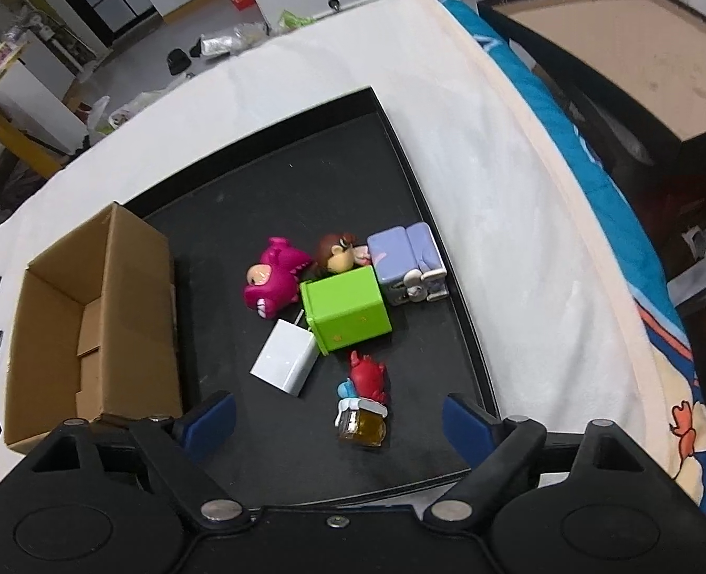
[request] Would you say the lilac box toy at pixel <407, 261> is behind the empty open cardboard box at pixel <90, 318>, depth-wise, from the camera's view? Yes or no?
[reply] No
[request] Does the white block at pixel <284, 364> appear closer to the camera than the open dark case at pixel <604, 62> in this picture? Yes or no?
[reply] Yes
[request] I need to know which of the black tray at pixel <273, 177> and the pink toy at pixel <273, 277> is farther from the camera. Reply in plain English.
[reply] The black tray is deeper.
